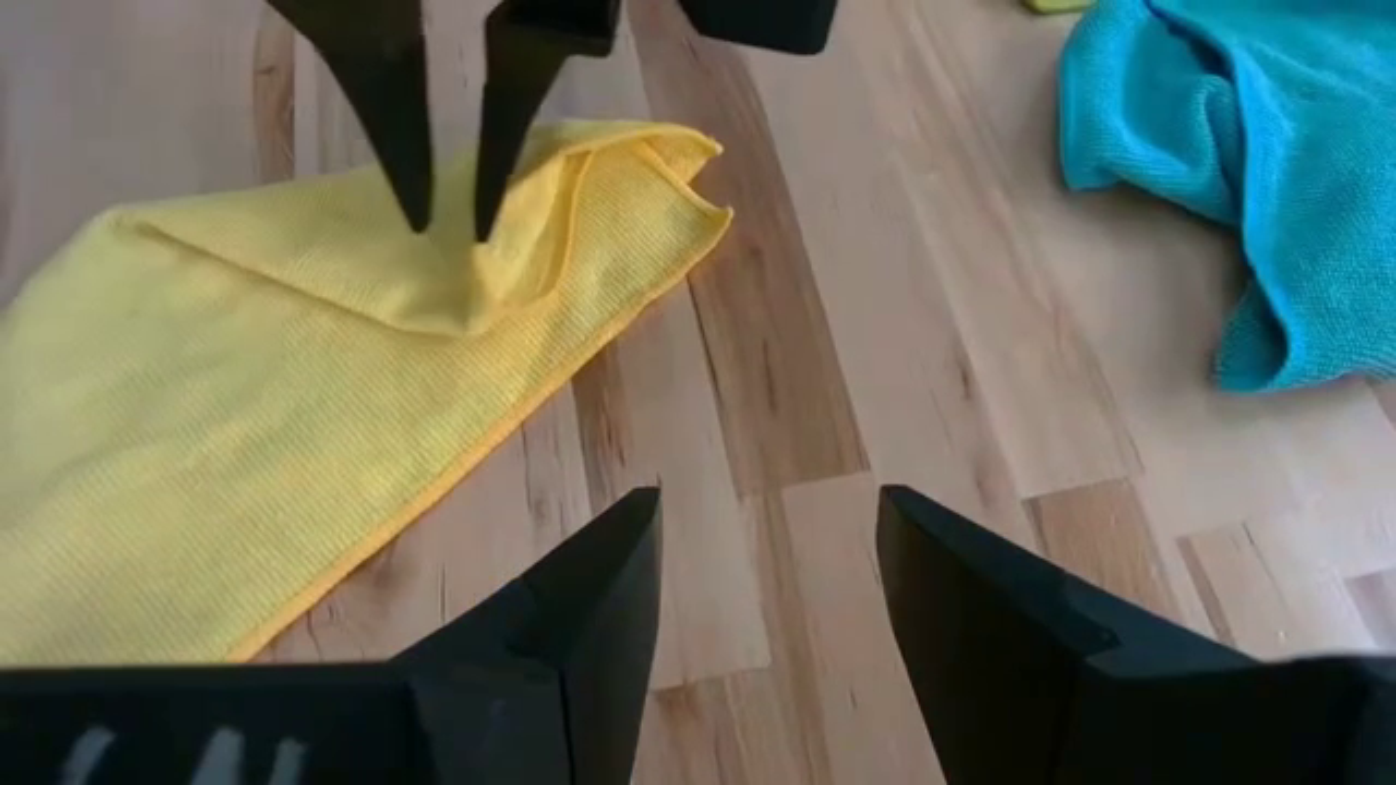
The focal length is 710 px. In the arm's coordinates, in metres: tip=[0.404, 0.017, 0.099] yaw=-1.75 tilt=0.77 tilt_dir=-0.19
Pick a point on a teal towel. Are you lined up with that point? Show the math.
Teal towel: at (1222, 175)
Going straight down, the gripper lands at: (740, 602)
Offset right in the image ≈ 0.171 m
Offset up in the image ≈ 0.144 m
Image right, in the arm's axes = (cos(yaw), sin(yaw)) = (cos(-1.75), sin(-1.75)) = (-0.178, -0.984)
Image up, in the arm's axes = (-sin(yaw), cos(yaw)) = (0.984, -0.178)
Move = offset right × image right + offset up × image up = 0.171 × (-0.178, -0.984) + 0.144 × (0.984, -0.178) = (0.111, -0.194) m
New position = tip + move = (0.404, 0.017) + (0.111, -0.194) = (0.515, -0.177) m
Distance to move = √(0.111² + (-0.194)²) = 0.224 m
Lined up (within 0.02 m)? 0.224 ≥ 0.02, so no
